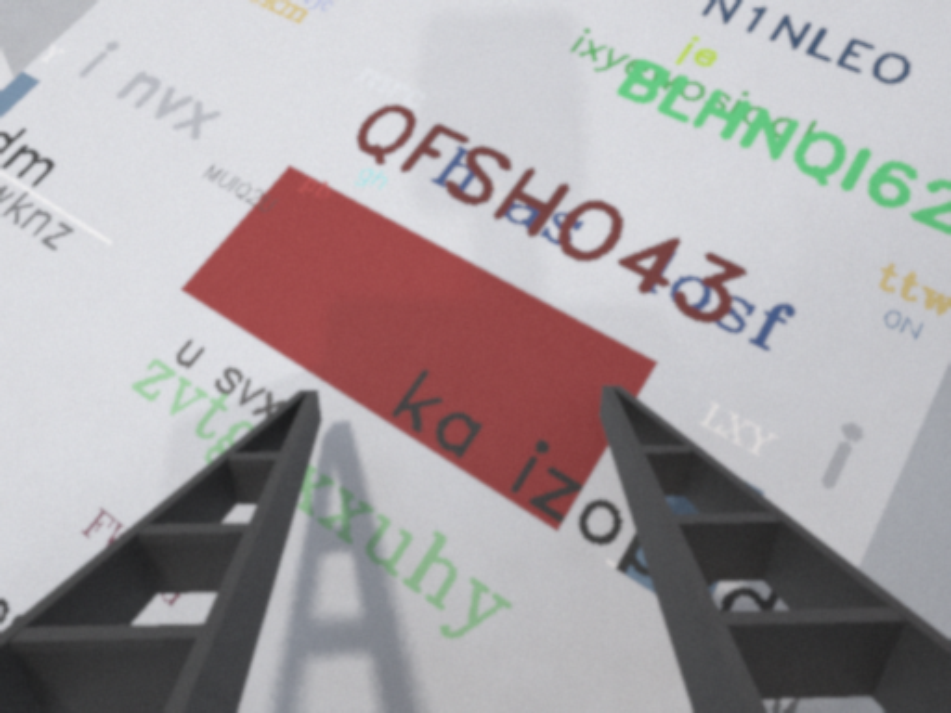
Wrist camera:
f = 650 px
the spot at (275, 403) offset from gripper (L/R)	3 centimeters to the left.
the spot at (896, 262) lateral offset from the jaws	8 centimeters to the right.
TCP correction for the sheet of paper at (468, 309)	0 centimeters to the right / 1 centimeter up.
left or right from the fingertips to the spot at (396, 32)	Left.
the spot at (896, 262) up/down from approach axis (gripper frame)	2 centimeters up.
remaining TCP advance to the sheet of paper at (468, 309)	2 centimeters.
